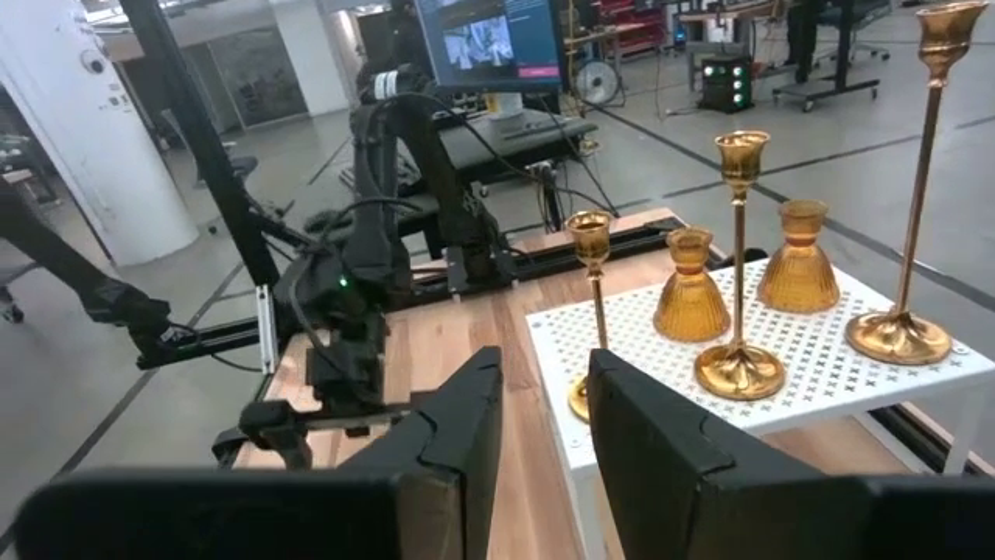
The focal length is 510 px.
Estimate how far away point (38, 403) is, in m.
2.522
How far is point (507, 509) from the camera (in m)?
0.506
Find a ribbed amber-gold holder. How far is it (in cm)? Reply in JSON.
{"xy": [796, 290], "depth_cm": 46.8}
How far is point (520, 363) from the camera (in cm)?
71.1
